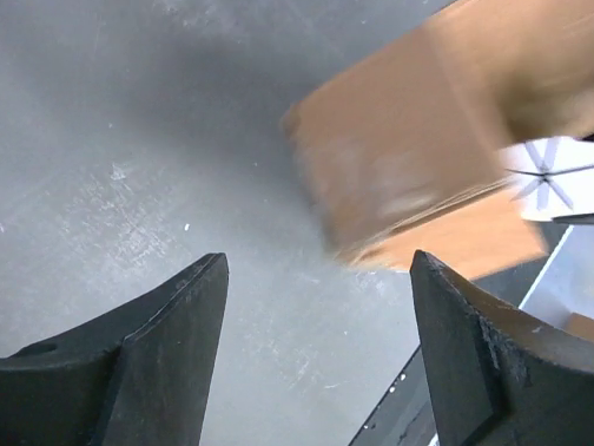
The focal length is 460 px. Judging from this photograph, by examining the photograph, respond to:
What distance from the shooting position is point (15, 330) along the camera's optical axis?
0.262m

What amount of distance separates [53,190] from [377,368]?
0.331 meters

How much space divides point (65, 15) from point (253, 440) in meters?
0.330

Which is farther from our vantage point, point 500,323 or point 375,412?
point 375,412

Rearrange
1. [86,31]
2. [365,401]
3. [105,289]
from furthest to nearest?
[365,401] > [105,289] > [86,31]

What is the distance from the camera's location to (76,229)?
0.266 meters

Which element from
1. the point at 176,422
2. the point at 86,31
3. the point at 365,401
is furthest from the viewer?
the point at 365,401

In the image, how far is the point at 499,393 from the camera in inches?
2.99

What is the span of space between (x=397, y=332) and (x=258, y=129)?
0.838 ft

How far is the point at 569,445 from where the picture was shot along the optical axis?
0.058 meters

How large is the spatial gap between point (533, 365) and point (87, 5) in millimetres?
265

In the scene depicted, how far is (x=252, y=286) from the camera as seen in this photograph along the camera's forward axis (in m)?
0.345

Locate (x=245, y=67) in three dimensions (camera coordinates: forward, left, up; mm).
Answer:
(299, 33, 102)

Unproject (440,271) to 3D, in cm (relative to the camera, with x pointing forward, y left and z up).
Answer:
(12.0, -3.8, -1.3)

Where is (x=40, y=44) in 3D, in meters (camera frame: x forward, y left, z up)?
(0.234, 0.131, 0.091)

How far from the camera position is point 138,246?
11.37 inches

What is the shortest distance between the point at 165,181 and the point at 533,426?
25.8cm

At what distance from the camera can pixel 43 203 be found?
9.96 inches

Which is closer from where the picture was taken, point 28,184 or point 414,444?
point 28,184

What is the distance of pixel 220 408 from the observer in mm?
355

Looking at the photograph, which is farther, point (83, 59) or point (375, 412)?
point (375, 412)

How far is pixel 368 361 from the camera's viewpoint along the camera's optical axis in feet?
1.448
